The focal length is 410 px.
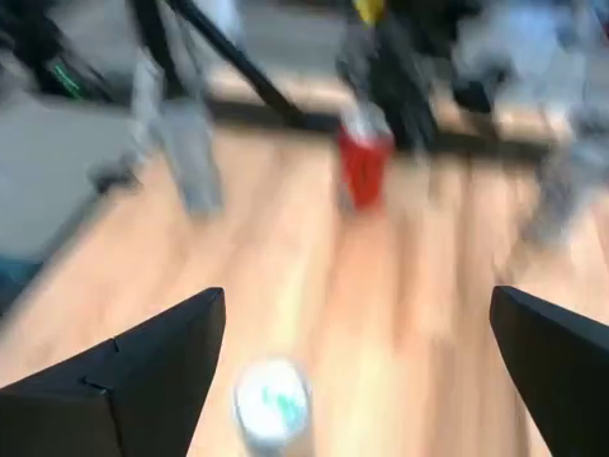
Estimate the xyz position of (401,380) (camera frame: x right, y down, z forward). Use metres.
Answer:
(0.096, 0.149, 0.396)

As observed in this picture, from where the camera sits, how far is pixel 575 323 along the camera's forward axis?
77 millimetres

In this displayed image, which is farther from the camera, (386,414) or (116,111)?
(116,111)

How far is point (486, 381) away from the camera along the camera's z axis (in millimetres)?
393

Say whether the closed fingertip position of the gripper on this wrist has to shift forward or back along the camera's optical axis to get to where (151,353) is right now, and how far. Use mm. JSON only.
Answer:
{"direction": "back", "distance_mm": 37}

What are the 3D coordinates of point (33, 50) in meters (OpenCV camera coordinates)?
(-0.460, -0.304, 0.716)

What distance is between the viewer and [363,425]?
37.0 cm

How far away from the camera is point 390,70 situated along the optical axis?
382 mm

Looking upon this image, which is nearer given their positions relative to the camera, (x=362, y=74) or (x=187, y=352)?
(x=187, y=352)

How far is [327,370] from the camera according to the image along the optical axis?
0.406 metres

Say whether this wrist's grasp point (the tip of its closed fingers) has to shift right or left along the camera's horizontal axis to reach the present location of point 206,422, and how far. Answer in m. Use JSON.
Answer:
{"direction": "left", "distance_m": 0.105}

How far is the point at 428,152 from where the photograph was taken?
2.067 ft

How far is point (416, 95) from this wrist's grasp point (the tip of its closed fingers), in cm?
32.4

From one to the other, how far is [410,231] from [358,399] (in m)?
0.227

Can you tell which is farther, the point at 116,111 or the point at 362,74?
the point at 116,111

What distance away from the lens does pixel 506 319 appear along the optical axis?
9.6cm

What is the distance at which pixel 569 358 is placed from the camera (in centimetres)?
7.5

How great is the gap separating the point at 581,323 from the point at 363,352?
357 mm

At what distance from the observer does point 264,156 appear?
0.633 m

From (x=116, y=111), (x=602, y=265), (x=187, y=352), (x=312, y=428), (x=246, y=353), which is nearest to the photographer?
(x=187, y=352)

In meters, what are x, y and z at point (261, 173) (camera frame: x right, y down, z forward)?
(-0.061, -0.081, 0.606)

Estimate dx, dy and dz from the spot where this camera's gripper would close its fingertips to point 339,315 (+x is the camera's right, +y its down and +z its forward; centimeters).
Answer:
(2.3, 7.6, 33.8)

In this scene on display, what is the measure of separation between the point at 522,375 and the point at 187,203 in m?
0.498

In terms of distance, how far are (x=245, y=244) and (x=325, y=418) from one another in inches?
9.02

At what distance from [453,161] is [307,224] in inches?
10.10

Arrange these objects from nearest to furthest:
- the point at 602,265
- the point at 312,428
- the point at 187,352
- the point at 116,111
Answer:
the point at 187,352
the point at 312,428
the point at 602,265
the point at 116,111

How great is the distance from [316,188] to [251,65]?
0.214m
